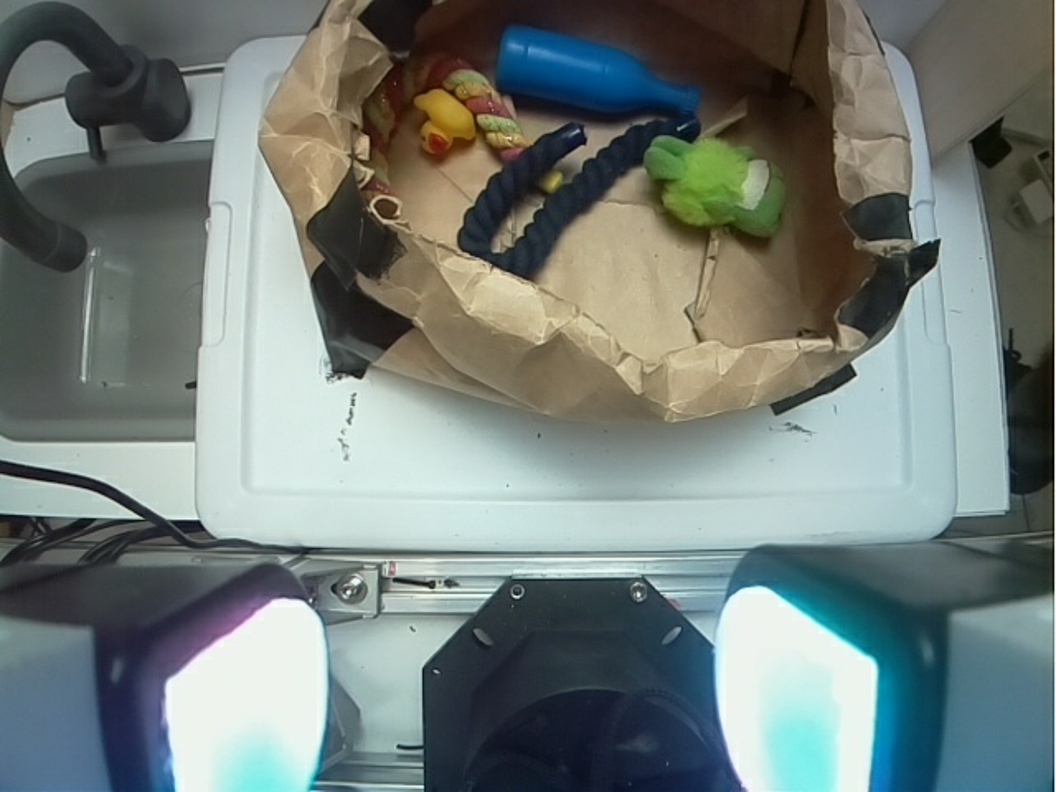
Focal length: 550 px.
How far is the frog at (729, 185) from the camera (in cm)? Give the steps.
Real size: about 7.1 cm
Opposite edges: (648, 172), (784, 195)
Size in pixels = sqrt((784 - 648)^2 + (195 - 172)^2) = 138 px
Depth = focal length * real size / size in pixels = 550 * 7.1 / 138 = 28.3 cm
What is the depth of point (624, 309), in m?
0.301
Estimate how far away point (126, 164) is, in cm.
31.8
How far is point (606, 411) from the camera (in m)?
0.201
